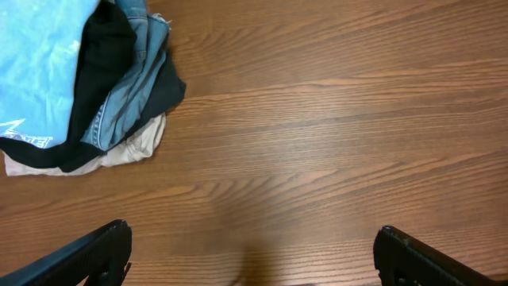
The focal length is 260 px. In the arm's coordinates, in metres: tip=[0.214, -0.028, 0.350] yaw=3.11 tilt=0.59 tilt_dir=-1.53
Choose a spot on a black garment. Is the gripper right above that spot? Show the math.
Black garment: pixel (108, 39)
Going straight down, the gripper lands at: (263, 190)
Offset right in the picture ≈ -0.190 m
Offset up in the picture ≈ 0.189 m
Picture right, in the arm's axes = (cos(yaw), sin(yaw)) = (cos(3.11), sin(3.11)) = (-1.000, 0.032)
Picture up, in the arm's axes = (-sin(yaw), cos(yaw)) = (-0.032, -1.000)
Move = offset right × picture right + offset up × picture up = -0.190 × (-1.000, 0.032) + 0.189 × (-0.032, -1.000) = (0.184, -0.195) m
Target = tip + move = (0.214, -0.028) + (0.184, -0.195) = (0.398, -0.223) m
Distance to move = √(0.184² + (-0.195)²) = 0.268 m
Lined up (within 0.02 m)? 0.268 ≥ 0.02, so no
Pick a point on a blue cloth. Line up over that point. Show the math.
Blue cloth: pixel (41, 24)
Going straight down, the gripper lands at: (263, 190)
Offset right in the picture ≈ -0.259 m
Offset up in the picture ≈ 0.199 m
Picture right, in the arm's axes = (cos(yaw), sin(yaw)) = (cos(3.11), sin(3.11)) = (-1.000, 0.032)
Picture up, in the arm's axes = (-sin(yaw), cos(yaw)) = (-0.032, -1.000)
Move = offset right × picture right + offset up × picture up = -0.259 × (-1.000, 0.032) + 0.199 × (-0.032, -1.000) = (0.253, -0.207) m
Target = tip + move = (0.214, -0.028) + (0.253, -0.207) = (0.467, -0.235) m
Distance to move = √(0.253² + (-0.207)²) = 0.327 m
Lined up to begin with (within 0.02 m)? 0.327 ≥ 0.02, so no
